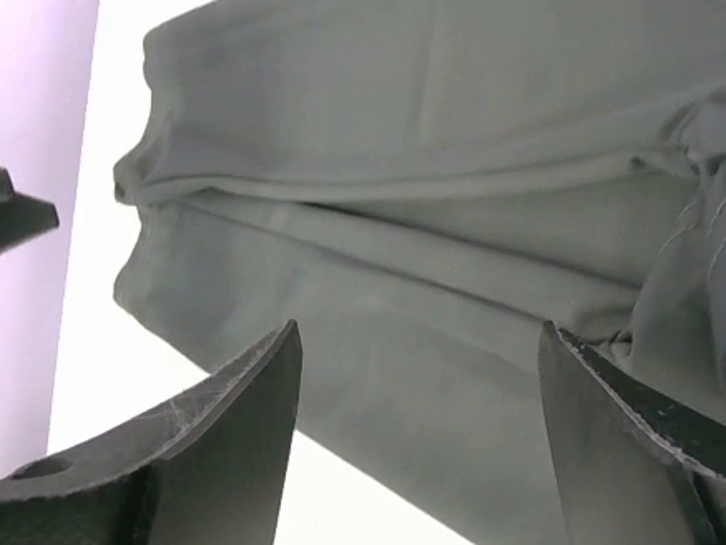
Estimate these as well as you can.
Given the spot at pixel (37, 103) and the spot at pixel (402, 349), return the one closer to the camera. The spot at pixel (402, 349)
Please give distance of the spot at pixel (37, 103) from the spot at pixel (354, 163). 47.5 cm
Tell me the distance between the camera and the spot at pixel (708, 387). 14.5 cm
What distance is the spot at pixel (695, 341) from the camera at? 14.7 cm
What's the depth of the spot at pixel (205, 193) in this frame? 38.3 cm
Need the closer of the spot at pixel (47, 339) and the spot at pixel (354, 163) to the camera. The spot at pixel (354, 163)
